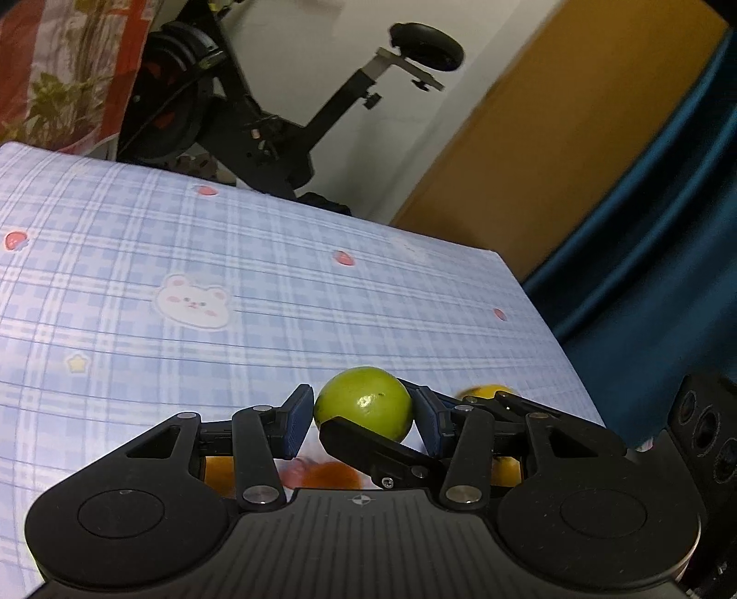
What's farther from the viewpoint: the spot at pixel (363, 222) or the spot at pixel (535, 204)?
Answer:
The spot at pixel (535, 204).
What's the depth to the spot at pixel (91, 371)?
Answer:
0.154 m.
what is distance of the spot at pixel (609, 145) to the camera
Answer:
0.460 m.
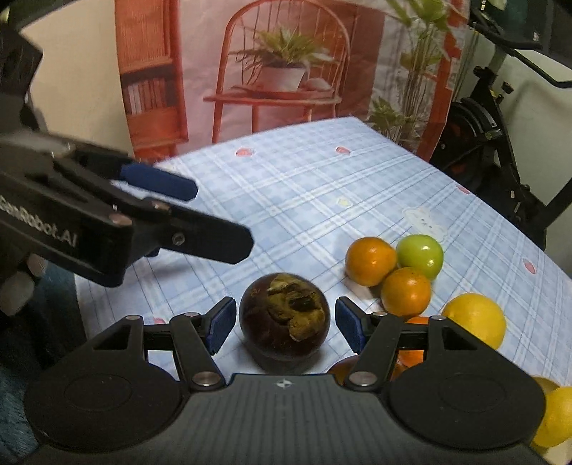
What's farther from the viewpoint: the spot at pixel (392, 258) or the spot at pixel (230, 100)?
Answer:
The spot at pixel (230, 100).
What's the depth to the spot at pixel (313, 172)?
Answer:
0.335 m.
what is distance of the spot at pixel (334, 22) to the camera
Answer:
0.594 m.
